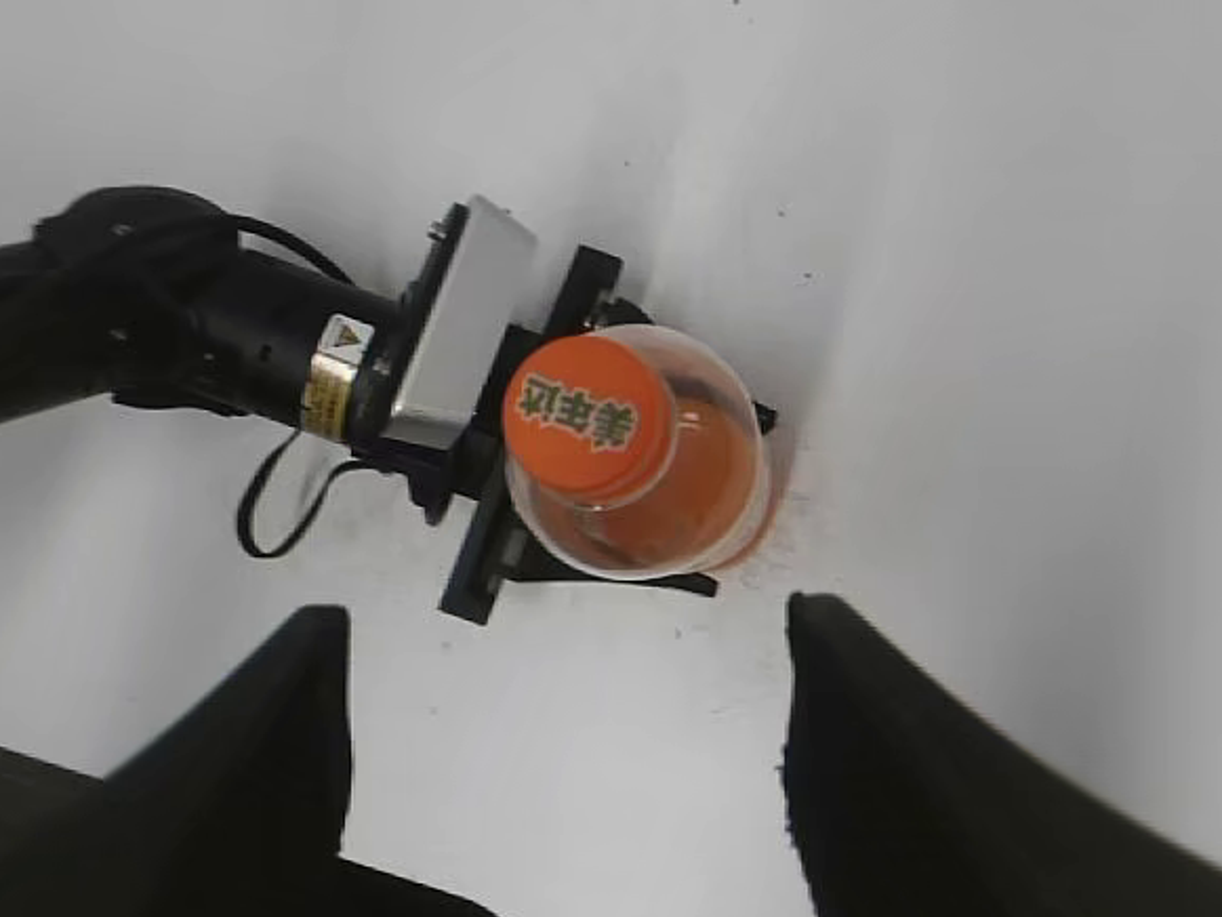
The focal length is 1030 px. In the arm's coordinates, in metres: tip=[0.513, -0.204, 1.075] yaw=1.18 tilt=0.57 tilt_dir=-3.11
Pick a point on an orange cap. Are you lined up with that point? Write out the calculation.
Orange cap: pixel (589, 415)
Going straight down, the gripper lands at: (748, 593)
Gap right in the image ≈ -0.010 m
Gap up in the image ≈ 0.039 m
Image right, in the arm's axes = (cos(yaw), sin(yaw)) = (cos(1.18), sin(1.18)) = (0.381, 0.925)
Image up, in the arm's axes = (-sin(yaw), cos(yaw)) = (-0.925, 0.381)
Move = gap right · image right + gap up · image up = -0.010 · (0.381, 0.925) + 0.039 · (-0.925, 0.381) = (-0.040, 0.006) m
New position = tip + move = (0.513, -0.204) + (-0.040, 0.006) = (0.473, -0.198) m
Length of the move = √((-0.040)² + 0.006²) = 0.040 m
Lined up (within 0.02 m)? 0.040 ≥ 0.02, so no
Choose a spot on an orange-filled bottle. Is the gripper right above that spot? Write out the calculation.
Orange-filled bottle: pixel (632, 436)
Going straight down, the gripper lands at: (748, 593)
Gap right in the image ≈ -0.003 m
Gap up in the image ≈ 0.036 m
Image right, in the arm's axes = (cos(yaw), sin(yaw)) = (cos(1.18), sin(1.18)) = (0.381, 0.925)
Image up, in the arm's axes = (-sin(yaw), cos(yaw)) = (-0.925, 0.381)
Move = gap right · image right + gap up · image up = -0.003 · (0.381, 0.925) + 0.036 · (-0.925, 0.381) = (-0.034, 0.011) m
New position = tip + move = (0.513, -0.204) + (-0.034, 0.011) = (0.479, -0.193) m
Length of the move = √((-0.034)² + 0.011²) = 0.036 m
Lined up (within 0.02 m)? 0.036 ≥ 0.02, so no
